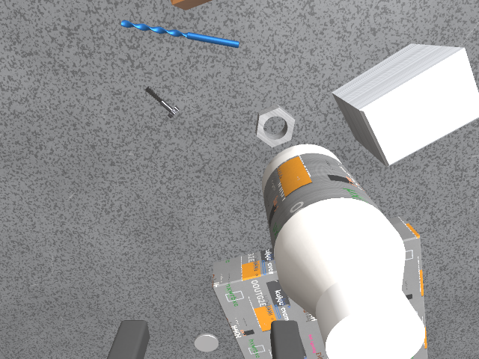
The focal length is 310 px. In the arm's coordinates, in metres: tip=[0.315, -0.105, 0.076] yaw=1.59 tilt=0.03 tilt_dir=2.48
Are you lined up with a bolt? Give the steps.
Bolt: pixel (163, 103)
Spot straight below the gripper: (220, 198)
Error right in the picture ≈ -0.029 m
Error up in the picture ≈ 0.062 m
Picture right, in the arm's axes = (cos(yaw), sin(yaw)) = (cos(1.59), sin(1.59)) = (-0.019, 1.000)
Picture up, in the arm's axes = (-sin(yaw), cos(yaw)) = (-1.000, -0.019)
Move = error right · picture right + error up · picture up = -0.029 · (-0.019, 1.000) + 0.062 · (-1.000, -0.019) = (-0.061, -0.030) m
New position = tip + move = (0.315, -0.105) + (-0.061, -0.030) = (0.254, -0.135) m
Distance to move = √((-0.061)² + (-0.030)²) = 0.068 m
Lined up (within 0.02 m)? 0.068 ≥ 0.02, so no
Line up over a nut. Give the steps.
Nut: pixel (280, 135)
Spot straight below the gripper: (220, 198)
Error right in the picture ≈ 0.035 m
Error up in the picture ≈ 0.043 m
Picture right, in the arm's axes = (cos(yaw), sin(yaw)) = (cos(1.59), sin(1.59)) = (-0.019, 1.000)
Picture up, in the arm's axes = (-sin(yaw), cos(yaw)) = (-1.000, -0.019)
Move = error right · picture right + error up · picture up = 0.035 · (-0.019, 1.000) + 0.043 · (-1.000, -0.019) = (-0.044, 0.034) m
New position = tip + move = (0.315, -0.105) + (-0.044, 0.034) = (0.271, -0.071) m
Distance to move = √((-0.044)² + 0.034²) = 0.056 m
Lined up before moving (within 0.02 m)? 0.056 ≥ 0.02, so no
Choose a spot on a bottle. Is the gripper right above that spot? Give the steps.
Bottle: pixel (339, 256)
Spot straight below the gripper: (220, 198)
Error right in the picture ≈ 0.045 m
Error up in the picture ≈ 0.027 m (measured parallel to the ground, though from here the point appears below the landing spot)
Picture right, in the arm's axes = (cos(yaw), sin(yaw)) = (cos(1.59), sin(1.59)) = (-0.019, 1.000)
Picture up, in the arm's axes = (-sin(yaw), cos(yaw)) = (-1.000, -0.019)
Move = error right · picture right + error up · picture up = 0.045 · (-0.019, 1.000) + 0.027 · (-1.000, -0.019) = (-0.028, 0.044) m
New position = tip + move = (0.315, -0.105) + (-0.028, 0.044) = (0.287, -0.061) m
Distance to move = √((-0.028)² + 0.044²) = 0.052 m
Lined up (within 0.02 m)? 0.052 ≥ 0.02, so no
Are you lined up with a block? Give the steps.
Block: pixel (410, 100)
Spot straight below the gripper: (220, 198)
Error right in the picture ≈ 0.082 m
Error up in the picture ≈ 0.070 m
Picture right, in the arm's axes = (cos(yaw), sin(yaw)) = (cos(1.59), sin(1.59)) = (-0.019, 1.000)
Picture up, in the arm's axes = (-sin(yaw), cos(yaw)) = (-1.000, -0.019)
Move = error right · picture right + error up · picture up = 0.082 · (-0.019, 1.000) + 0.070 · (-1.000, -0.019) = (-0.072, 0.081) m
New position = tip + move = (0.315, -0.105) + (-0.072, 0.081) = (0.243, -0.024) m
Distance to move = √((-0.072)² + 0.081²) = 0.108 m
Lined up (within 0.02 m)? 0.108 ≥ 0.02, so no
